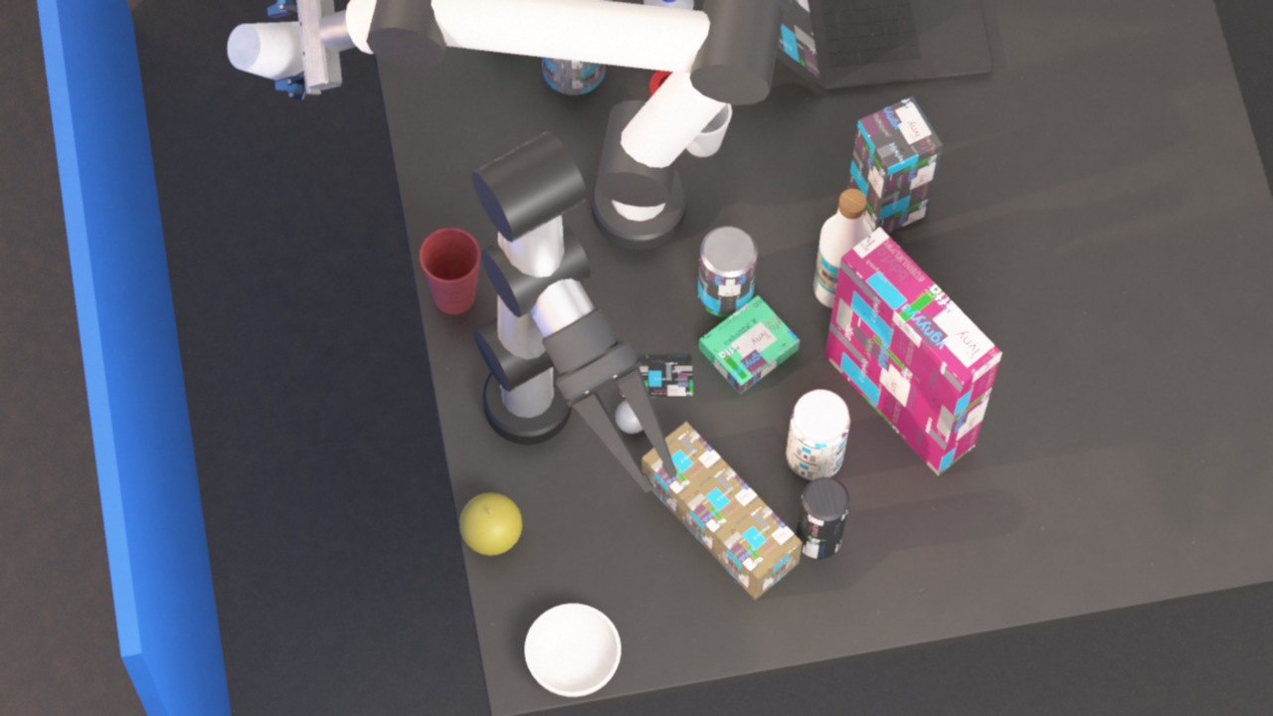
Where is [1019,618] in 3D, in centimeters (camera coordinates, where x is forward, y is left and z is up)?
(358.7, -43.9, -29.8)

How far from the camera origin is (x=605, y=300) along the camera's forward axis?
3.740 meters

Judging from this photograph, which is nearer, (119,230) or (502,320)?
(502,320)

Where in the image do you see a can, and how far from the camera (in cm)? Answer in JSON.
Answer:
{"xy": [822, 517], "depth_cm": 349.2}

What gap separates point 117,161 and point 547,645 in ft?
2.826

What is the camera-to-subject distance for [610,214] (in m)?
3.747

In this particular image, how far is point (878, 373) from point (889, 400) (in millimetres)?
44

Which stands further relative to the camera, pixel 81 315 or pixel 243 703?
pixel 243 703

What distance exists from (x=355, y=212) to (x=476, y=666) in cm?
72.2

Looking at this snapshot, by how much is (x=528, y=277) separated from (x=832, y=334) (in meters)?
0.553

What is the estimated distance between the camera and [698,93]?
3.431 m

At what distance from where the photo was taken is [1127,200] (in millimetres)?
3800

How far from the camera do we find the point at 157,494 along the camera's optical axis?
11.934 ft

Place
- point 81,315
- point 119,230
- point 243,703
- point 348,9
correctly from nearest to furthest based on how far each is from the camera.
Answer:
point 81,315 < point 348,9 < point 119,230 < point 243,703

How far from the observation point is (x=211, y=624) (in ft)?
13.781

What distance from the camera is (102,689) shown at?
4305 millimetres

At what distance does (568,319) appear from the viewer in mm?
3224

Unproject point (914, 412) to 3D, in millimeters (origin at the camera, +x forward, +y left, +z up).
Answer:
(3584, -318, -62)
